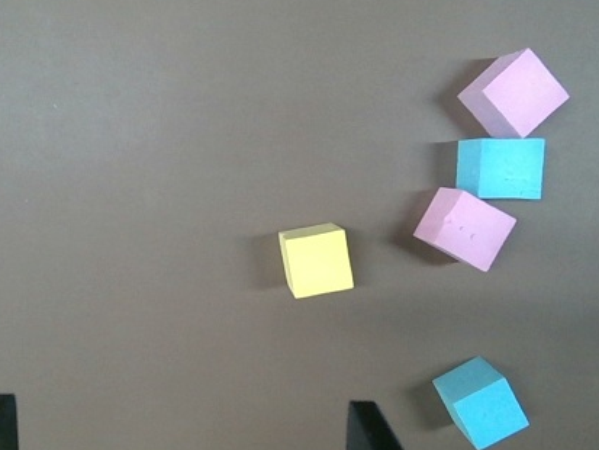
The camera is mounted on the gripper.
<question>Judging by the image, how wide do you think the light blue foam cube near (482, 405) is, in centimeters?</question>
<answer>6.4</answer>
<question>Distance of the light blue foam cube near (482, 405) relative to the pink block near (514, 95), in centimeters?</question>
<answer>31.1</answer>
